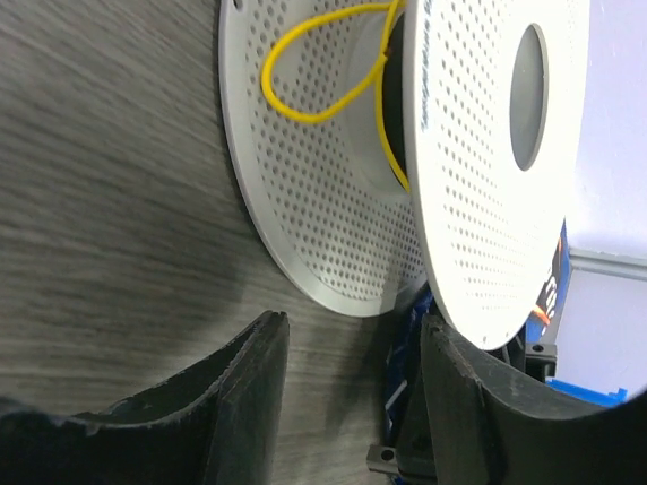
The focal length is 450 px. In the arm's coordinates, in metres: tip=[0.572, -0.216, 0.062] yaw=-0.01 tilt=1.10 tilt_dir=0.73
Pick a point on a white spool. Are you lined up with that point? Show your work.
White spool: at (489, 206)
Going straight down, the gripper lands at: (273, 306)
Gap right in the picture ≈ 0.035 m
Gap up in the picture ≈ 0.039 m
Picture right, in the arm's axes = (cos(yaw), sin(yaw)) = (cos(-0.01), sin(-0.01)) = (1.000, -0.010)
Picture up, in the arm's axes = (-sin(yaw), cos(yaw)) = (0.010, 1.000)
Move = gap right × picture right + gap up × picture up = 0.035 × (1.000, -0.010) + 0.039 × (0.010, 1.000) = (0.035, 0.039) m
Goal = tip + move = (0.572, -0.216) + (0.035, 0.039) = (0.607, -0.177) m
Distance to move = √(0.035² + 0.039²) = 0.052 m
Lined up (within 0.02 m)? 0.052 ≥ 0.02, so no
